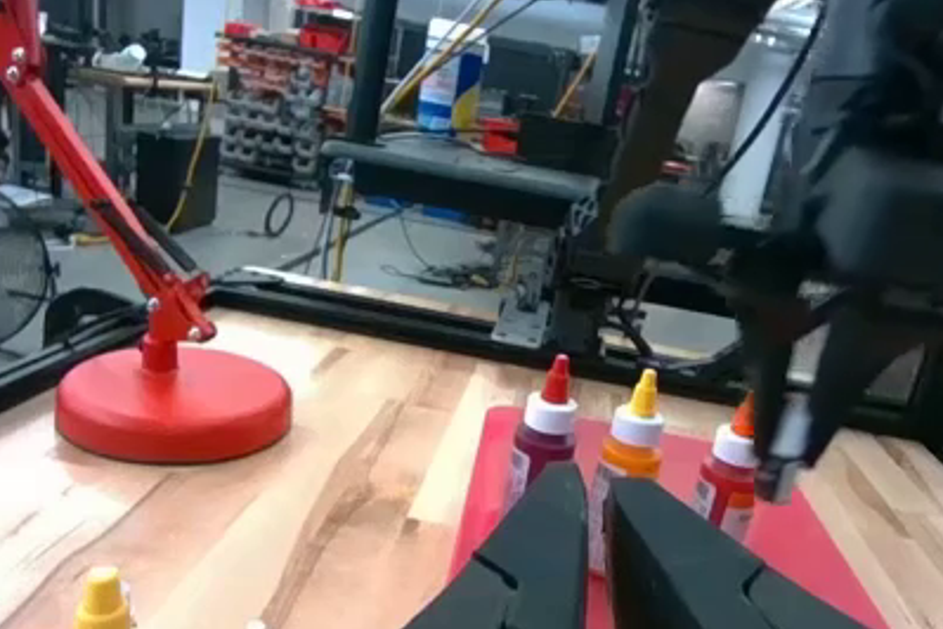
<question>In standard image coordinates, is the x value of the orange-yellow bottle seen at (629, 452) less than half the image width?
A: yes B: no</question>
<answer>B</answer>
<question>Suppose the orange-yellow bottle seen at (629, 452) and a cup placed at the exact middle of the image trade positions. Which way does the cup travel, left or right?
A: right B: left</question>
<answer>A</answer>
